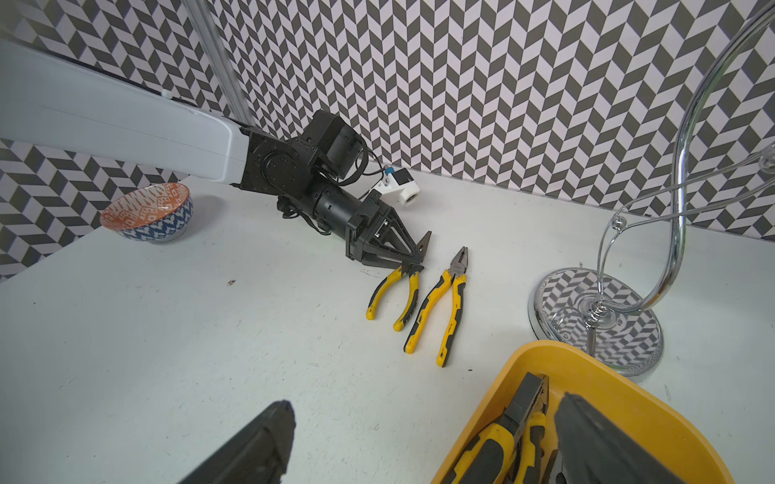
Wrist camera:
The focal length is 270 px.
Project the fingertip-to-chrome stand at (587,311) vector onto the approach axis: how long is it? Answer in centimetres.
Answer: 20
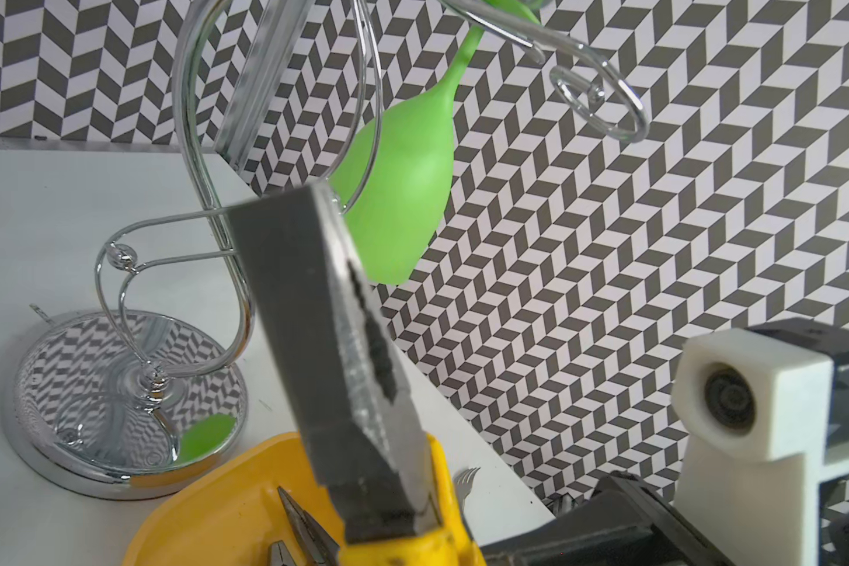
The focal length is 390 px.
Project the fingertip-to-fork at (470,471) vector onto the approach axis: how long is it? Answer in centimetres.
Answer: 31
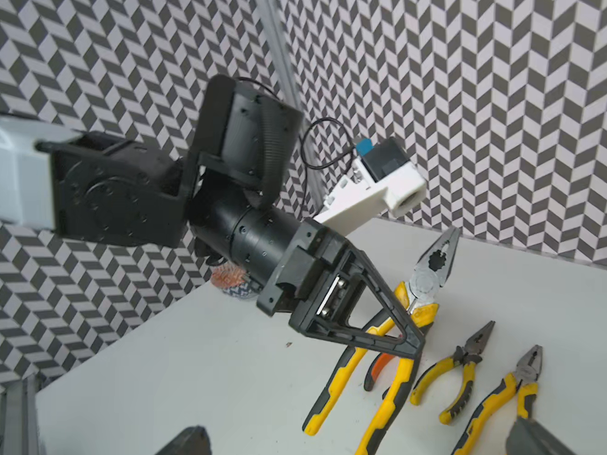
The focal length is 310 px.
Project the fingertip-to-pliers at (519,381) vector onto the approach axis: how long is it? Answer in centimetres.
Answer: 19
